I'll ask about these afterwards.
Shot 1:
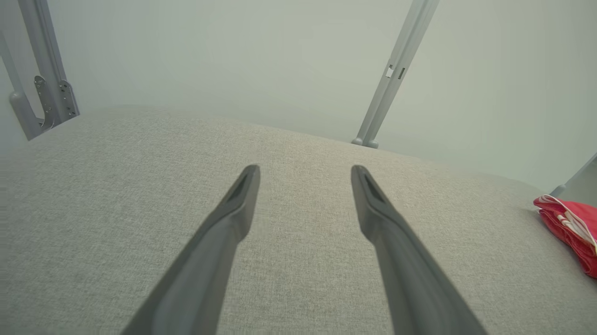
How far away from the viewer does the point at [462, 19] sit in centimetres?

Roughly 62.5cm

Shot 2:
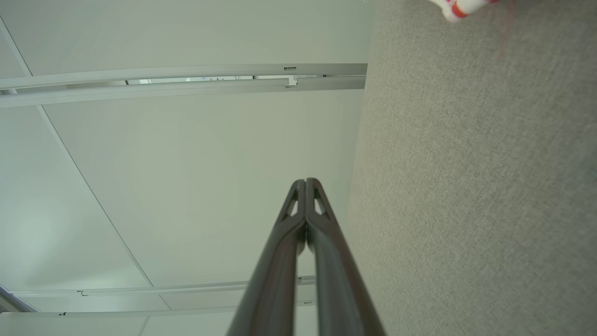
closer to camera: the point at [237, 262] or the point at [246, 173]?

The point at [246, 173]

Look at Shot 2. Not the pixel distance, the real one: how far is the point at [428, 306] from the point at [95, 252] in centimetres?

Roughly 137.1cm

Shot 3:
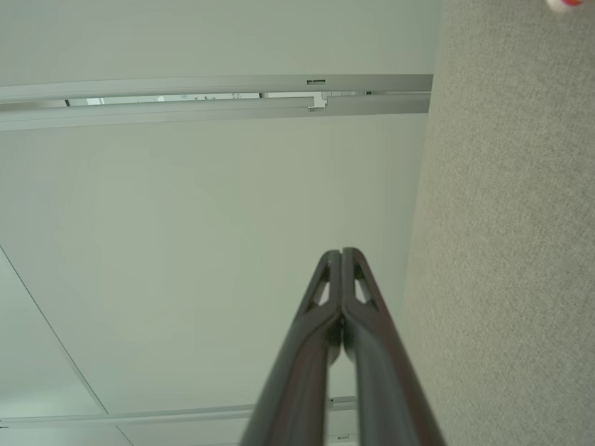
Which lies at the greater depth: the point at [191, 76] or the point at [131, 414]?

The point at [131, 414]

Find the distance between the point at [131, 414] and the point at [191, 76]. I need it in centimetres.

Roughly 116.6cm

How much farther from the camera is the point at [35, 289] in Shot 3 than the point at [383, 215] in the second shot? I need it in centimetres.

65.6cm

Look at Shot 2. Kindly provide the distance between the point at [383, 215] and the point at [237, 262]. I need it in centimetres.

Roughly 99.7cm

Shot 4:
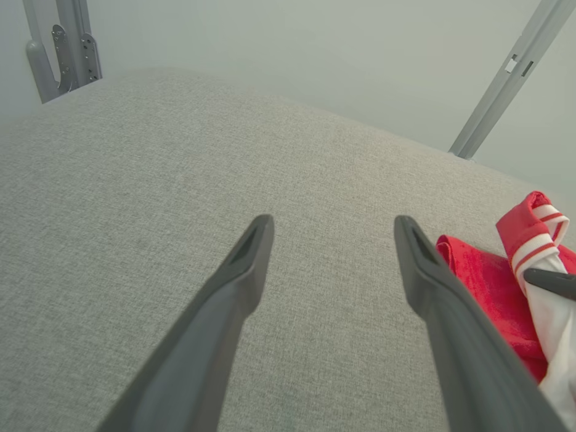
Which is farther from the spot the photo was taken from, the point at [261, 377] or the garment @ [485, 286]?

The garment @ [485, 286]

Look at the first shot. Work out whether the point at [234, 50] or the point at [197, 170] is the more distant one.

The point at [234, 50]

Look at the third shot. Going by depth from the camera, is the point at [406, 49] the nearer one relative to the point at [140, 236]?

Yes

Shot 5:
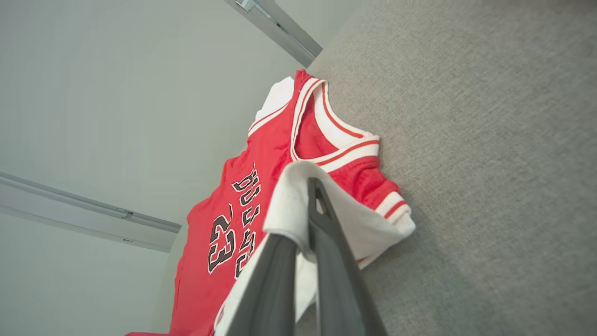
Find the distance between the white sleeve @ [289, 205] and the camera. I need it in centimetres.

Roughly 8.1cm

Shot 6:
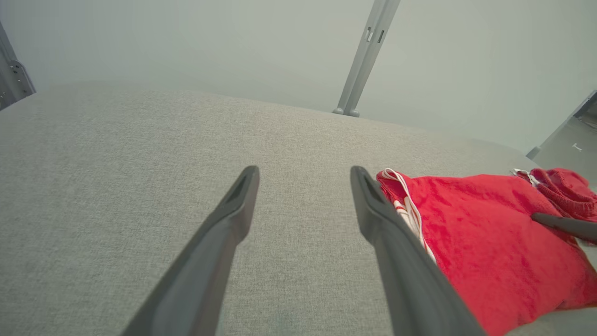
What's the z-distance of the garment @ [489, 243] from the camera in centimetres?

Roughly 24.6cm

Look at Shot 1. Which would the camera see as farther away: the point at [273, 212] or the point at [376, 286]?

The point at [273, 212]

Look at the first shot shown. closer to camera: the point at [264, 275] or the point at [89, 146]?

The point at [264, 275]

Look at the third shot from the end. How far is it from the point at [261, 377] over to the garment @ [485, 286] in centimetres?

Roughly 19.5cm

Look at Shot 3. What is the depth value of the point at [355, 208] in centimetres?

Roughly 81.9cm

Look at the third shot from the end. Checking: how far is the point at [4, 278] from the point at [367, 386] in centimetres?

Roughly 23.2cm

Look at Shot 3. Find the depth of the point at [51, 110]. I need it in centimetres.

Roughly 72.2cm

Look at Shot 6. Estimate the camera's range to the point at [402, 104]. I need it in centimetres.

Roughly 82.5cm

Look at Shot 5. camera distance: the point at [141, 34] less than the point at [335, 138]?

No

